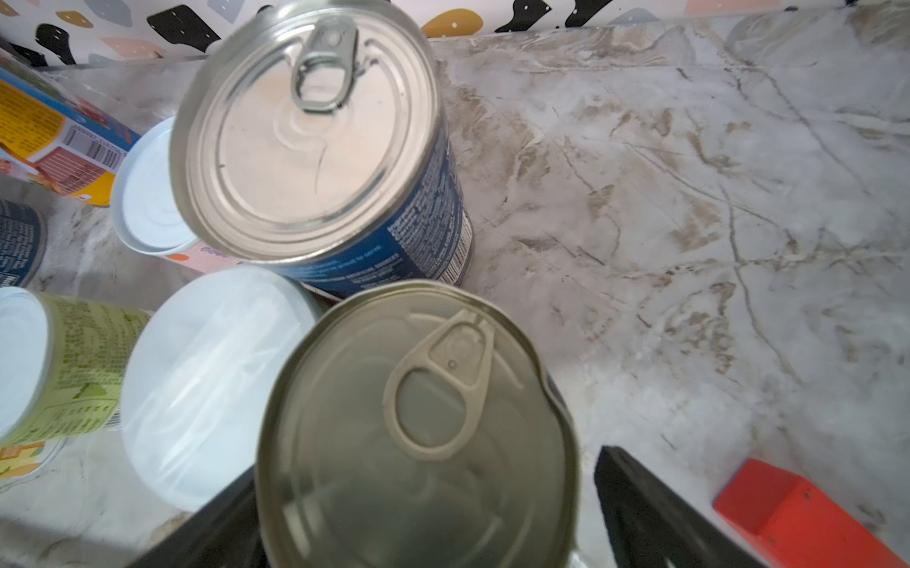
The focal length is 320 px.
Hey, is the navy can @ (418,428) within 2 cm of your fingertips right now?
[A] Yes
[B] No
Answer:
[B] No
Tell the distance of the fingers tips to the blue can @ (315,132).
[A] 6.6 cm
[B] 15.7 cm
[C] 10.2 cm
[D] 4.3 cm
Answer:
[C] 10.2 cm
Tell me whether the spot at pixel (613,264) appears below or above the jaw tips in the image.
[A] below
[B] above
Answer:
[B] above
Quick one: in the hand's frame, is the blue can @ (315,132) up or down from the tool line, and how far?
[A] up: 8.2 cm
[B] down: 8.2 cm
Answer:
[A] up: 8.2 cm
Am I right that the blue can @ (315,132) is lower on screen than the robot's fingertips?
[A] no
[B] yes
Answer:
[A] no
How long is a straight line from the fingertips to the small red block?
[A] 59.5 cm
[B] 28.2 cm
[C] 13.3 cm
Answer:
[C] 13.3 cm
